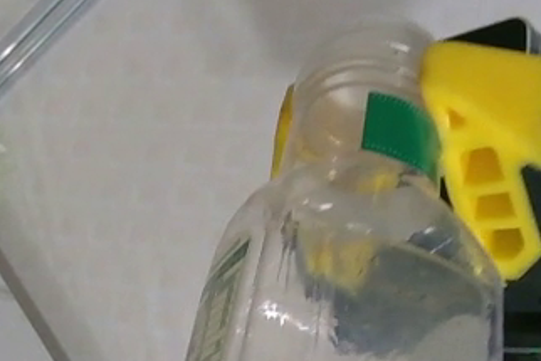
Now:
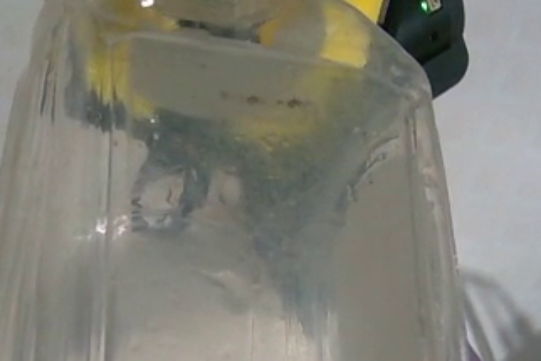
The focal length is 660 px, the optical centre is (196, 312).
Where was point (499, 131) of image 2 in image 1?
out of view
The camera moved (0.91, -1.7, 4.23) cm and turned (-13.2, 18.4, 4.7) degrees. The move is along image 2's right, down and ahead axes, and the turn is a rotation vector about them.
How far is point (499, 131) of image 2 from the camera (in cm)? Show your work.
Match in image 1: out of view, so can't triangulate
Depth ≈ 75.5 cm
